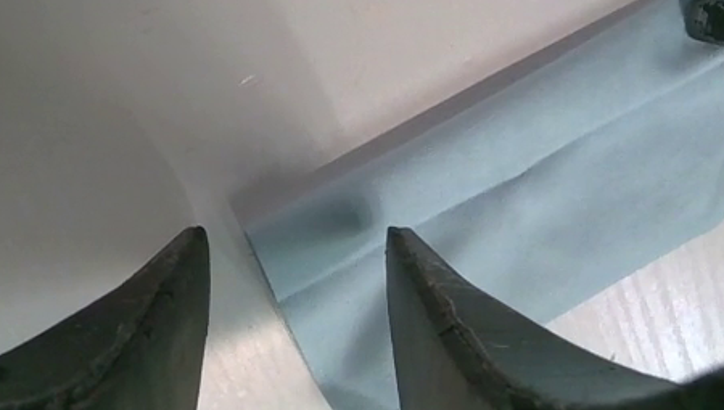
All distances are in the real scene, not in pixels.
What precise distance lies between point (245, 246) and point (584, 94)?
0.094 meters

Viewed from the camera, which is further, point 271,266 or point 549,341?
point 271,266

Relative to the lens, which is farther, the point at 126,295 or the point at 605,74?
the point at 605,74

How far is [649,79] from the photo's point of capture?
0.614 ft

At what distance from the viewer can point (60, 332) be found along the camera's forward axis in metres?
0.089

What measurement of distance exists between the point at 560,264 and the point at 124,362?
13.8 cm

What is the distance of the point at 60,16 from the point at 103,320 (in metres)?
0.070

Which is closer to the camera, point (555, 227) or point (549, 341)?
point (549, 341)

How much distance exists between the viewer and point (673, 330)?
214mm

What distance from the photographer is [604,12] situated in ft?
0.586

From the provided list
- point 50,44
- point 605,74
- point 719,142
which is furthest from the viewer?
point 719,142

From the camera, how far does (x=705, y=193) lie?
20.6 centimetres

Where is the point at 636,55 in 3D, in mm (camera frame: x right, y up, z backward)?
(71, 39, -183)

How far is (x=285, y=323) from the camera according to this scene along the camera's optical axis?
0.545ft

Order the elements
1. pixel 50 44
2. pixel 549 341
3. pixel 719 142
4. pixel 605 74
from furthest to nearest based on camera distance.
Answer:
pixel 719 142 > pixel 605 74 > pixel 50 44 > pixel 549 341

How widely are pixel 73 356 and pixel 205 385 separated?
85 millimetres

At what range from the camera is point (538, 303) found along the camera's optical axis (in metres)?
0.192

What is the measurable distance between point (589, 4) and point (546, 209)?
0.053 m

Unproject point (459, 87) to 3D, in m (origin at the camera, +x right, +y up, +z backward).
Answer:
(0.023, 0.028, -0.168)

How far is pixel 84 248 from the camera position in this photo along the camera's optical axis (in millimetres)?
144

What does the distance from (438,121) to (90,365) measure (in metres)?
0.110

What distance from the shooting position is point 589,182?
0.618 feet

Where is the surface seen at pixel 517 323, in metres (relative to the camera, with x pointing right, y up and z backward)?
(0.021, -0.016, -0.097)
